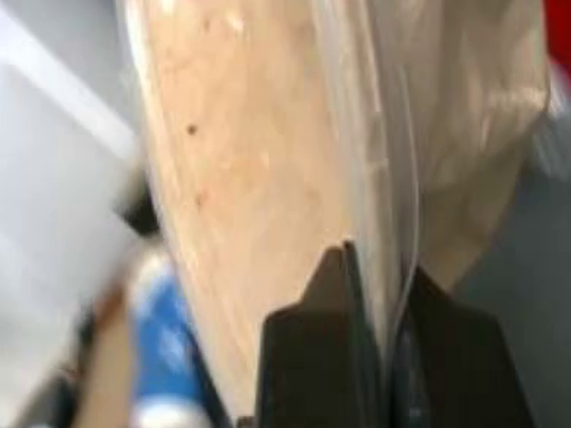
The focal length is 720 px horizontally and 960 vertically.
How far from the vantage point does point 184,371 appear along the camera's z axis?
19.27 inches

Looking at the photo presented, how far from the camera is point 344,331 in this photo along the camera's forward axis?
0.380 feet

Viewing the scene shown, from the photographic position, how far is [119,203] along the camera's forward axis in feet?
2.405

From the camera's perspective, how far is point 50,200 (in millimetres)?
801

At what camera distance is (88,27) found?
831 millimetres

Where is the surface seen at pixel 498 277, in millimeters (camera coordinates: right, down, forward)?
(107, 24, 353)

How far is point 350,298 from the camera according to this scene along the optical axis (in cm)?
12.3

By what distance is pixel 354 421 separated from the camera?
0.101 meters

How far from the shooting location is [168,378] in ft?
1.603

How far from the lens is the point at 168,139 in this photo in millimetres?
189
